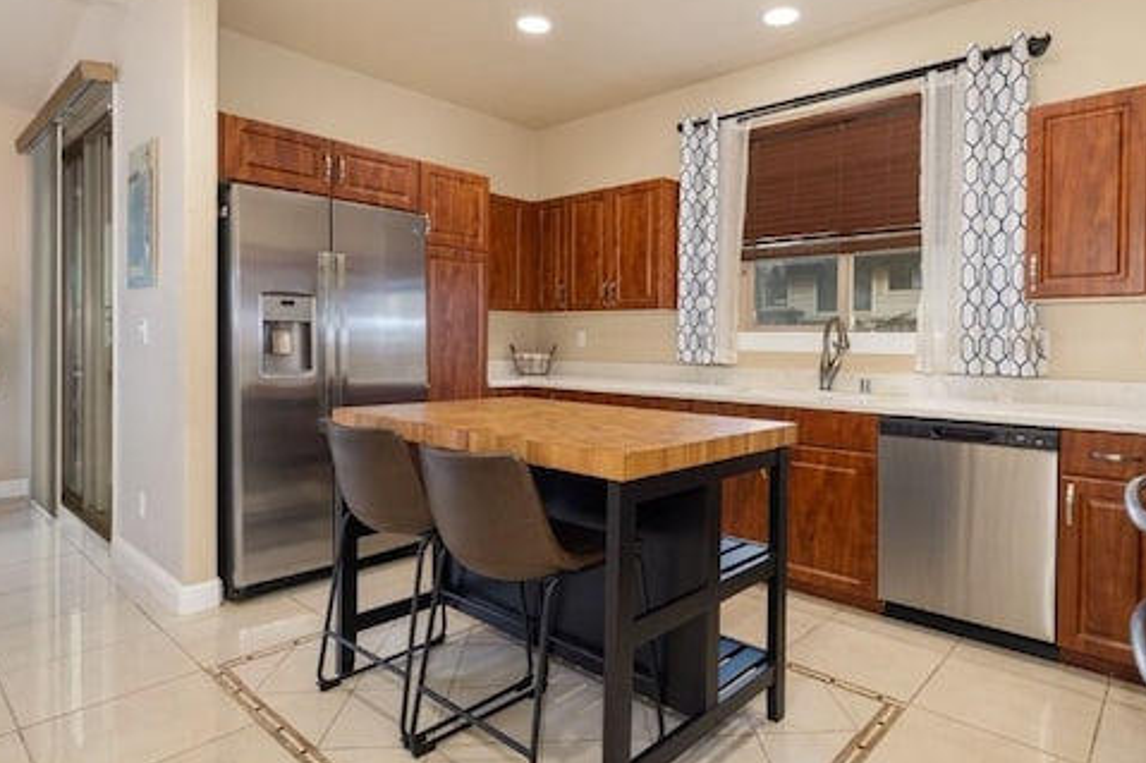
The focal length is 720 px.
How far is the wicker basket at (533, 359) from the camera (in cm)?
525.0
